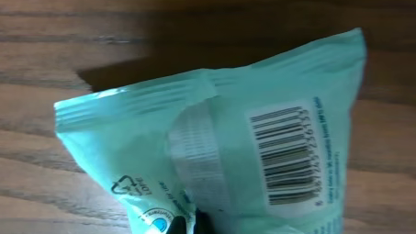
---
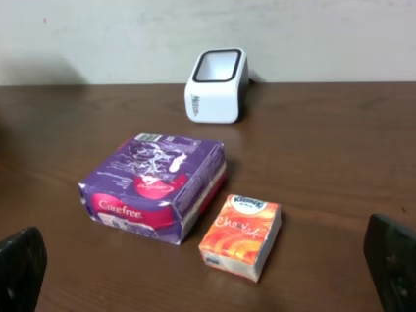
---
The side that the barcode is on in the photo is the left.
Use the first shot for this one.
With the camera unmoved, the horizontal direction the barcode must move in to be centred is left.
